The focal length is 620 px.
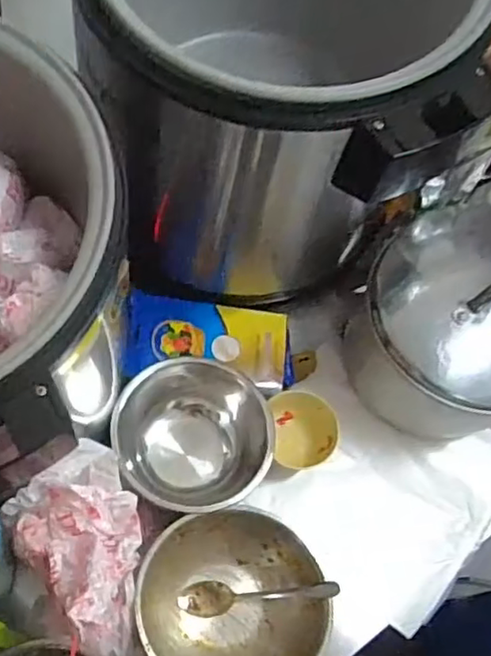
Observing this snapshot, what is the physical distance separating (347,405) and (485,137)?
0.30 metres

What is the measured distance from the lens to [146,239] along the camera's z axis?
0.72 metres

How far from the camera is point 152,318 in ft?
2.40

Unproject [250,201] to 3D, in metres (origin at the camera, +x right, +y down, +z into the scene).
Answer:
(0.000, -0.127, 0.725)

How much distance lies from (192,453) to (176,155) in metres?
0.31

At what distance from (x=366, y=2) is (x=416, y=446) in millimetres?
489

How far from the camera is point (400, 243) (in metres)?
0.76

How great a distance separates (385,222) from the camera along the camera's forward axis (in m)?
0.80

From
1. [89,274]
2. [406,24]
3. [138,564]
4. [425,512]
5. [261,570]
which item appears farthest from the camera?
[406,24]

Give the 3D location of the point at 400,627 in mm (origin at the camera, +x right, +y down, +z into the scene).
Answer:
(173, 330, 674)

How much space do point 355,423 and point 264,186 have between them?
288mm

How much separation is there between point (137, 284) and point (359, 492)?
1.171 feet

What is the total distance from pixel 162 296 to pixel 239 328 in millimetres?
99

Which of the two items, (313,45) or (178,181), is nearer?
(178,181)

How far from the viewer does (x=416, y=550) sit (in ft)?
2.33

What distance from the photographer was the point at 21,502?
1.793ft

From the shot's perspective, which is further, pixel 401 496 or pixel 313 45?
pixel 313 45

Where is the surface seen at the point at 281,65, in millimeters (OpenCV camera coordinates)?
(33, -293, 837)

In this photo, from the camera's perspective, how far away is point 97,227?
1.519 feet

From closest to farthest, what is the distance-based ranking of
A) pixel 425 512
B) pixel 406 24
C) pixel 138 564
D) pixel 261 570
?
pixel 138 564 → pixel 261 570 → pixel 425 512 → pixel 406 24

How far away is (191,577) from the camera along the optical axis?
2.134 ft

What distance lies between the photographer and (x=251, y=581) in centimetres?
66.3

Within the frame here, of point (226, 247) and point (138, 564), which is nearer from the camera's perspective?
point (138, 564)
